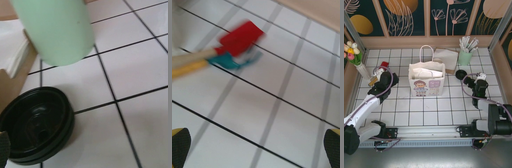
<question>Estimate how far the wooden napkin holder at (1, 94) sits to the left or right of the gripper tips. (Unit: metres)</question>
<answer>Left 0.12 meters</answer>
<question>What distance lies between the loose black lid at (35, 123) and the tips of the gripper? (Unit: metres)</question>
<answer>0.13 meters</answer>
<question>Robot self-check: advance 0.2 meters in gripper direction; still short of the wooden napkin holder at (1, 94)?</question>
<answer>No</answer>
